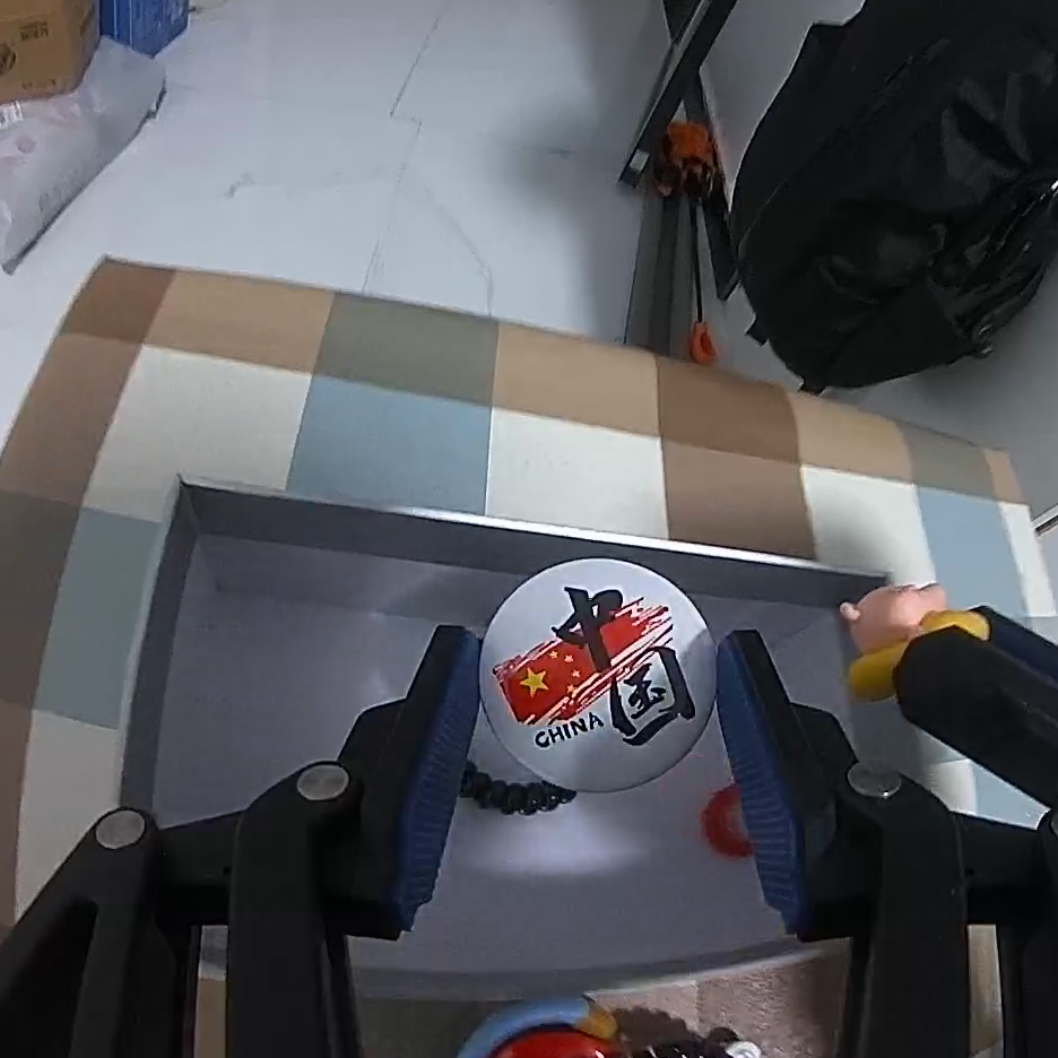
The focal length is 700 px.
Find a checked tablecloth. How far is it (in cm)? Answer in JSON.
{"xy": [574, 400], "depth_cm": 24.9}
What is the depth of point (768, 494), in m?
0.258
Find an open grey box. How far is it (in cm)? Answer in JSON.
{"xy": [280, 525], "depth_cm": 14.1}
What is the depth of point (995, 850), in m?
0.065
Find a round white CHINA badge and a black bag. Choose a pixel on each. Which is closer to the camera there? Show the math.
Round white CHINA badge: at (597, 671), depth ≈ 11.4 cm
Black bag: at (959, 129), depth ≈ 32.8 cm
Depths: 11.4 < 32.8
Closer: round white CHINA badge
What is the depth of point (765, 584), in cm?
17.7
